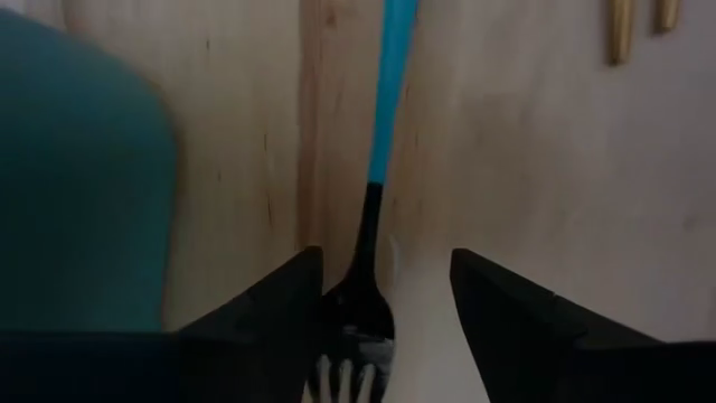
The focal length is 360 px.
How do I reposition the tool tip sideways and up or down so it's aimed at the blue-handled fork seen at column 386, row 101?
A) left by 0 centimeters / up by 5 centimeters
B) left by 0 centimeters / down by 5 centimeters
A) left by 0 centimeters / up by 5 centimeters
